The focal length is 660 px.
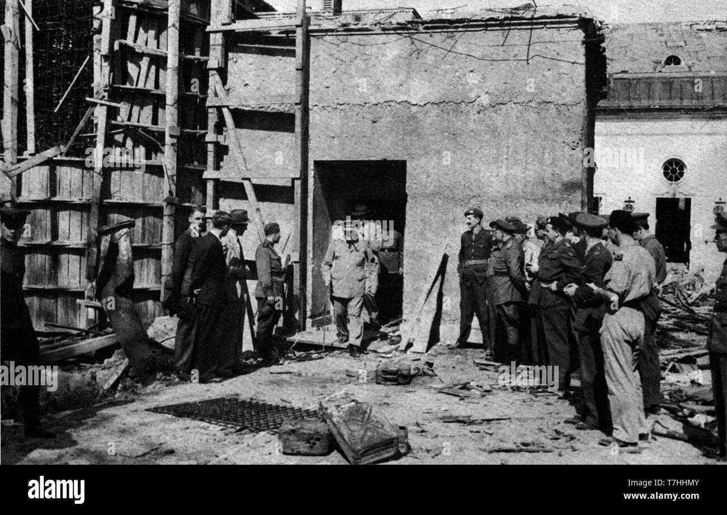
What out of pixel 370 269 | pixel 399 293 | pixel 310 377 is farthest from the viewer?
pixel 399 293

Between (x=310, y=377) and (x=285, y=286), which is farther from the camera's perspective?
(x=285, y=286)

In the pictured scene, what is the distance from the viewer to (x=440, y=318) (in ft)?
36.9

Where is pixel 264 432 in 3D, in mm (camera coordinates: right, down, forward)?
(-956, 1686, 6324)

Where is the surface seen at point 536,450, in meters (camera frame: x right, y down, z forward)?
(1.55, 1.73, 5.90)

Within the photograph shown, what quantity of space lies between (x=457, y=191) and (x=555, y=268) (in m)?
3.34

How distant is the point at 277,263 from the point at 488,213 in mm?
3601

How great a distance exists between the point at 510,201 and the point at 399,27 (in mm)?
3509

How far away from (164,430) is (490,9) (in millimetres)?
8396

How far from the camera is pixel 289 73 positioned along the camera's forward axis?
11.7 m

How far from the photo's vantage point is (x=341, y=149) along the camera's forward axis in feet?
37.7

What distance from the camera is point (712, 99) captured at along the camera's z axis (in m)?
25.7

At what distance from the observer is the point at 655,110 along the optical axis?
86.1 feet

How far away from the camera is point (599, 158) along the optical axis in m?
27.2

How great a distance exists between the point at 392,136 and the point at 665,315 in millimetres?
8595

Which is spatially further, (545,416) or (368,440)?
(545,416)

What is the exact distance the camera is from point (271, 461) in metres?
5.57

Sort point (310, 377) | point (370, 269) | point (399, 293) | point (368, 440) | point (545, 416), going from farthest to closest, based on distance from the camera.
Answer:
1. point (399, 293)
2. point (370, 269)
3. point (310, 377)
4. point (545, 416)
5. point (368, 440)

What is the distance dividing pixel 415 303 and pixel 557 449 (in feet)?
18.0

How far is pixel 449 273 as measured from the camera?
36.6ft

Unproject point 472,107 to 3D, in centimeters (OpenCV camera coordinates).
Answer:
(183, -252, 1098)

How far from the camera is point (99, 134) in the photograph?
428 inches
